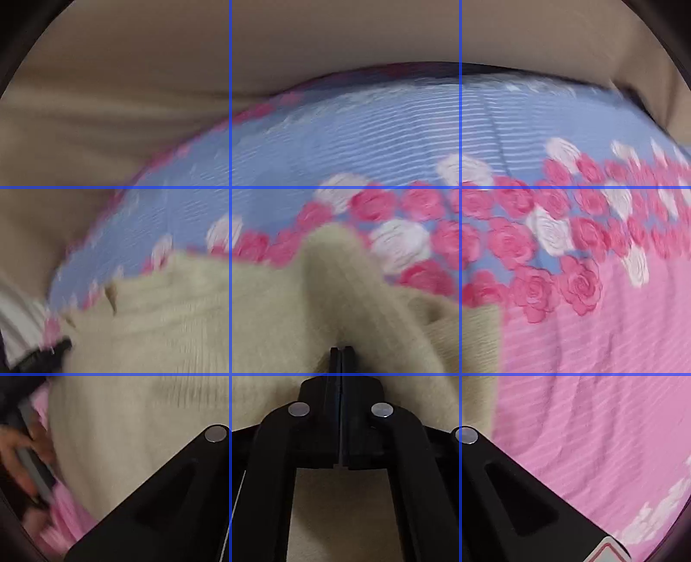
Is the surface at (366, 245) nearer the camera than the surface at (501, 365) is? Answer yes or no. No.
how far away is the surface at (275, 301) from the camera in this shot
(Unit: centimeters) About 14.8 centimeters.
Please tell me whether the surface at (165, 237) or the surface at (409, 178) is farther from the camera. The surface at (165, 237).
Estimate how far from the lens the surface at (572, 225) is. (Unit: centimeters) About 13.2 centimeters.
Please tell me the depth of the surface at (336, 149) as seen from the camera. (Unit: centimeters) About 20.3 centimeters.
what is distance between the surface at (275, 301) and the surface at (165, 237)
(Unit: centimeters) About 18.7 centimeters.
